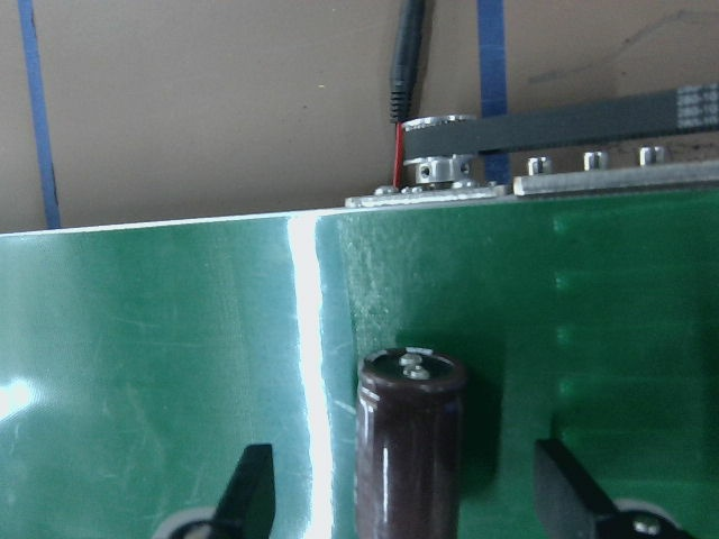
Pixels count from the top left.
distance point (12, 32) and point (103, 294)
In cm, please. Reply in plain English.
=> Roughly 18.4 centimeters in a straight line.
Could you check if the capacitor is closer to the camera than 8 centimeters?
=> No
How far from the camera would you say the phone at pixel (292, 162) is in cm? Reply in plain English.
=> I don't see any phone in this image.
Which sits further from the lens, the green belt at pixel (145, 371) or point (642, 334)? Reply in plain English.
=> Farther: the green belt at pixel (145, 371)
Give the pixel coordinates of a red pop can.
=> I can't tell, because I don't see any red pop can.
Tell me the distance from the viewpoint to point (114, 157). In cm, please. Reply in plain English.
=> It's about 26.9 centimeters away.
